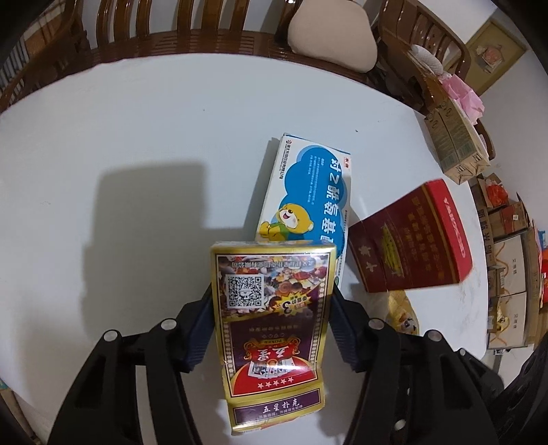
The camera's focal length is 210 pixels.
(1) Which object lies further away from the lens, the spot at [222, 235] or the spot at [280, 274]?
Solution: The spot at [222, 235].
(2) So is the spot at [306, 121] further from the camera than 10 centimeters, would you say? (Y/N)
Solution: Y.
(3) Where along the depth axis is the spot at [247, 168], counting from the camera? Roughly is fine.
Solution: Around 16 centimeters.
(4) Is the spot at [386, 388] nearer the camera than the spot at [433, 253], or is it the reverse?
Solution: The spot at [386, 388].
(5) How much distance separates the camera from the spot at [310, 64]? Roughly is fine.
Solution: Around 62 centimeters.
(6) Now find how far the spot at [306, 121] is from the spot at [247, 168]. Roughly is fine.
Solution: Around 9 centimeters.
